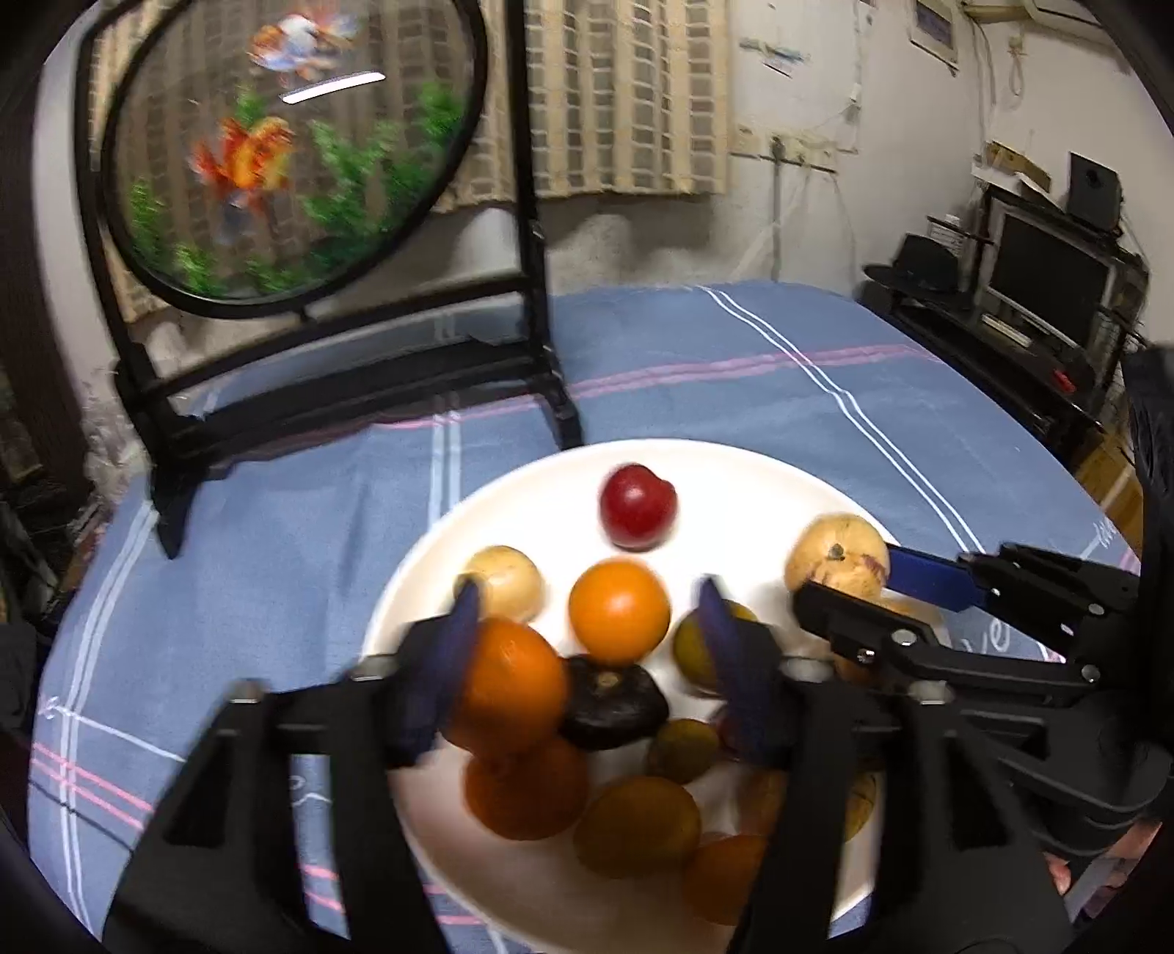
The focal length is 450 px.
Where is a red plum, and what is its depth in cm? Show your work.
Pixel: (637, 507)
Endpoints: (617, 546), (654, 472)
Span in pixels = √((654 - 617)² + (546 - 472)²) = 83 px
Physical span ≈ 4.1 cm
Depth = focal length · physical span / span in pixels = 450 · 4.1 / 83 = 22.2 cm
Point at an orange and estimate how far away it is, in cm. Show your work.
Pixel: (618, 610)
Endpoints: (582, 647), (655, 573)
Span in pixels = √((655 - 582)² + (647 - 573)²) = 104 px
Physical span ≈ 3.6 cm
Depth = focal length · physical span / span in pixels = 450 · 3.6 / 104 = 15.6 cm
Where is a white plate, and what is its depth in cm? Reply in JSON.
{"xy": [544, 514], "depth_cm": 23.7}
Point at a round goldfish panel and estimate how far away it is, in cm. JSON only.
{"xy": [287, 147], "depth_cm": 18.6}
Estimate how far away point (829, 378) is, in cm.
34.7
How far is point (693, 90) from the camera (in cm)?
63.0
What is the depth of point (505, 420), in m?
0.345
